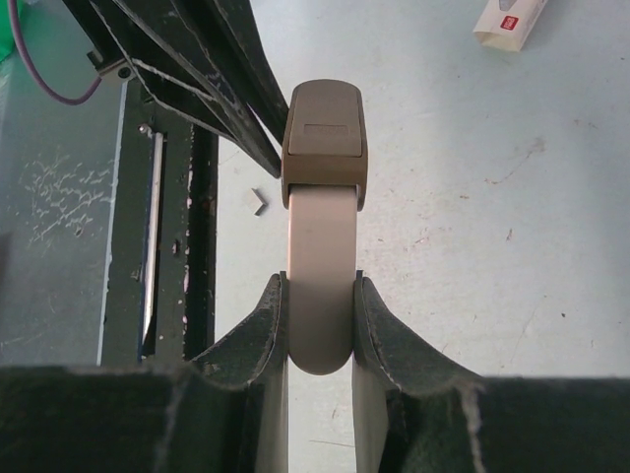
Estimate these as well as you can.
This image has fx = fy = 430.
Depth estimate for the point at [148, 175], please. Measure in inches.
17.8

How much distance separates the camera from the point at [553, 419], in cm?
3.1

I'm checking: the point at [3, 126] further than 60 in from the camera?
No

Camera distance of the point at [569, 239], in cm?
23.1

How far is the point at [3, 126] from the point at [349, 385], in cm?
74.0

